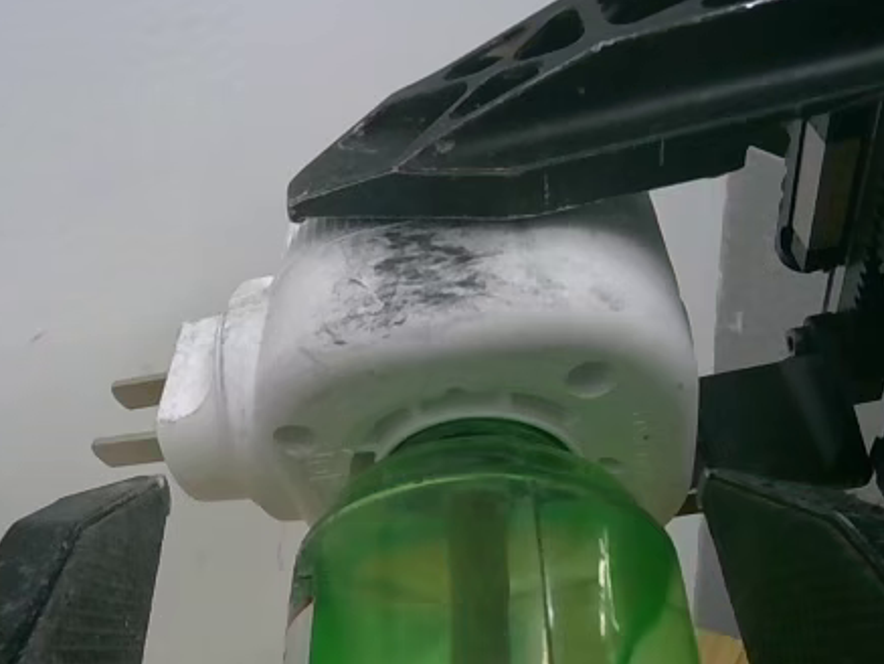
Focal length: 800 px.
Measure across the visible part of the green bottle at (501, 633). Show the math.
True size ≈ 4.3 cm
Edge pixels: (290, 614), (695, 651)
Apparent size = √((695 - 290)² + (651 - 614)²) = 407 px
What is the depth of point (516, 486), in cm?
8.1
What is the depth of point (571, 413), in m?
0.09
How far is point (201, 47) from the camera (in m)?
0.23
